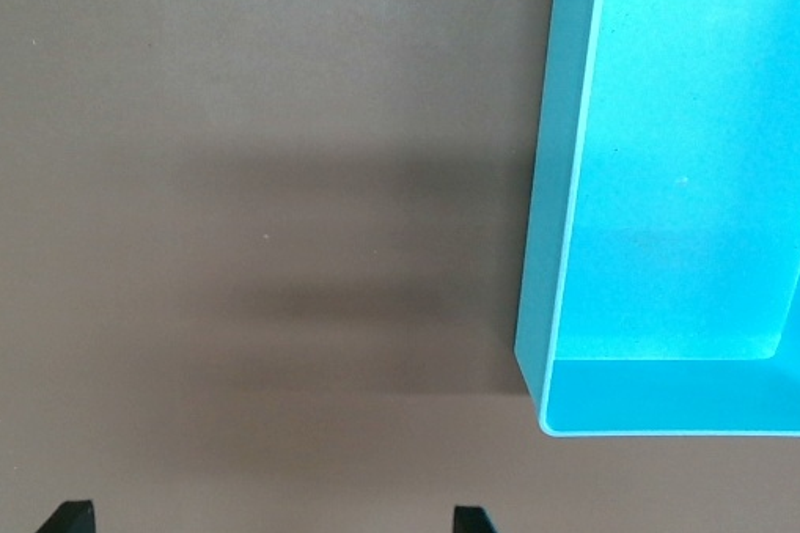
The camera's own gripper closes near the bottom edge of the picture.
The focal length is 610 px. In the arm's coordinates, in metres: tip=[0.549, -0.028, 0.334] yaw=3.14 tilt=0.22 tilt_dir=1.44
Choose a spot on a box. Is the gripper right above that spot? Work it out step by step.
Box: pixel (678, 203)
Spot straight below the gripper: (313, 236)
Offset right in the image ≈ 0.282 m
Offset up in the image ≈ 0.025 m
Image right, in the arm's axes = (cos(yaw), sin(yaw)) = (cos(3.14), sin(3.14)) = (-1.000, 0.002)
Image up, in the arm's axes = (-sin(yaw), cos(yaw)) = (-0.002, -1.000)
Move = offset right × image right + offset up × image up = 0.282 × (-1.000, 0.002) + 0.025 × (-0.002, -1.000) = (-0.282, -0.024) m
New position = tip + move = (0.549, -0.028) + (-0.282, -0.024) = (0.267, -0.052) m
Distance to move = √((-0.282)² + (-0.024)²) = 0.283 m
Lined up (within 0.02 m)? 0.283 ≥ 0.02, so no
